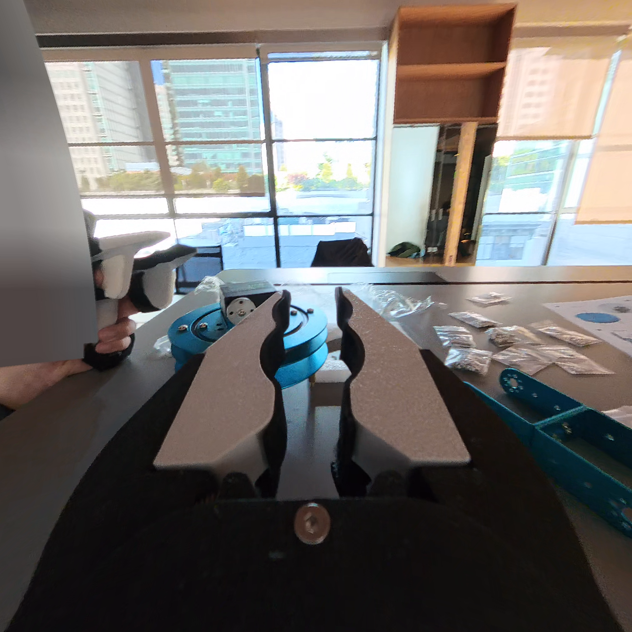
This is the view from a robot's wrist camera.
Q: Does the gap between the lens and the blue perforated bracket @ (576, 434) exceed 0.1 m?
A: Yes.
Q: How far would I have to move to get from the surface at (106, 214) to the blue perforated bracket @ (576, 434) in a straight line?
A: About 4.50 m.
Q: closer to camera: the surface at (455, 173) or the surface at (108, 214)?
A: The surface at (455, 173), it seems.
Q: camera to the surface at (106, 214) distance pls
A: 3.57 m.
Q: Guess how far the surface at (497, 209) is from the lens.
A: It's roughly 3.52 m from the lens.
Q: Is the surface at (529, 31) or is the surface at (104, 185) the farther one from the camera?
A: It would be the surface at (104, 185).
